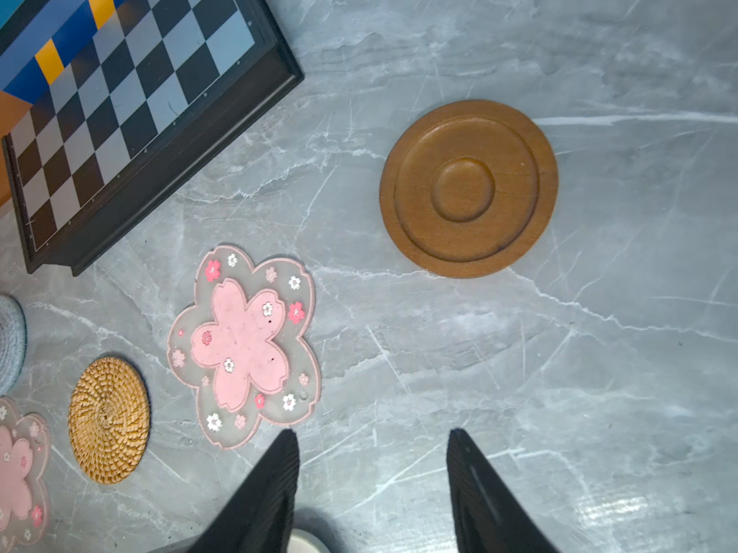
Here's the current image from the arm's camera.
quick check: the spot at pixel <448, 372> or the spot at pixel <104, 72> closer to cam? the spot at pixel <448, 372>
quick check: the spot at pixel <601, 352> or the spot at pixel <279, 343> closer to cam? the spot at pixel <601, 352>
Depth estimate for the spot at pixel <524, 63>, please. Roughly is fine. 20 centimeters
camera to the spot at pixel <566, 152> distance pls
Roughly is fine. 19 centimeters
What's the range from the camera to the spot at pixel <435, 211>? Roughly is fine. 21 centimeters
